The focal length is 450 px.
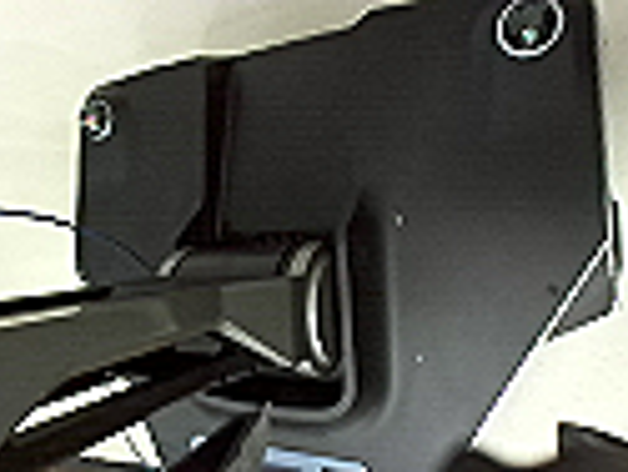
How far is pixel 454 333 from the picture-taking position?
401 mm

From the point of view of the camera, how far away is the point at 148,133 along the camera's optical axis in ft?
1.956

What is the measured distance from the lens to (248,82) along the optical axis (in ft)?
1.906

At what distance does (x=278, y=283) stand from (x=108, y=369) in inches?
5.06

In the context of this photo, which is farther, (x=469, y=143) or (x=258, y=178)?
(x=258, y=178)

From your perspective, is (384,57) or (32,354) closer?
(32,354)

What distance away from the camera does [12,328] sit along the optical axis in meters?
0.196

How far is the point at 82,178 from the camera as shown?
25.49 inches

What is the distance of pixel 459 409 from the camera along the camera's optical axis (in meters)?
0.395

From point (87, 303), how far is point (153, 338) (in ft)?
0.124

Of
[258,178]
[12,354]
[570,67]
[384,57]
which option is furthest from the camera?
[258,178]

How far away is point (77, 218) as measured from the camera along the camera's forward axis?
64.8 centimetres

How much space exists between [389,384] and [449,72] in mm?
295

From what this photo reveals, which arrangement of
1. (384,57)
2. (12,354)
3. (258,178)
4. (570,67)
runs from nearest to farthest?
(12,354), (570,67), (384,57), (258,178)

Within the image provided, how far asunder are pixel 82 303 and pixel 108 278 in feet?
1.356

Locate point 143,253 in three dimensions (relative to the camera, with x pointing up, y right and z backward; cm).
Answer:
(-2.2, -21.5, -59.0)

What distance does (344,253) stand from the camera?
1.343 ft

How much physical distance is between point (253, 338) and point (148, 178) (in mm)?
341

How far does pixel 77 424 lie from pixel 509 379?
32.2cm

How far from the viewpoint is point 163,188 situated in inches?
22.77

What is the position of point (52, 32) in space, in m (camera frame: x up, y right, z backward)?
(0.450, -0.574, -1.037)

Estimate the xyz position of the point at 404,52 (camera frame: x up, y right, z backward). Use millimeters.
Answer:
(177, 88, -433)
